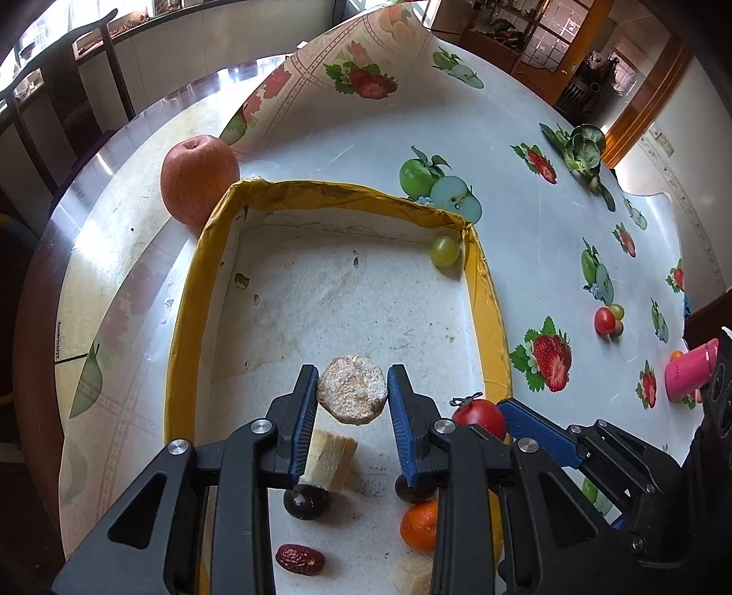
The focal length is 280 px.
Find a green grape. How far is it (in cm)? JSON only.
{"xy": [443, 248], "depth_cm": 20.9}
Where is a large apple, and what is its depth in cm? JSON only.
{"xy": [199, 168], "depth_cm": 16.5}
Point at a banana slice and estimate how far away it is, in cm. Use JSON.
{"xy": [331, 451], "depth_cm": 12.4}
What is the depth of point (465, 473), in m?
0.058
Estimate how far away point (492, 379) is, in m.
0.168
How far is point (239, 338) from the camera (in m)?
0.172
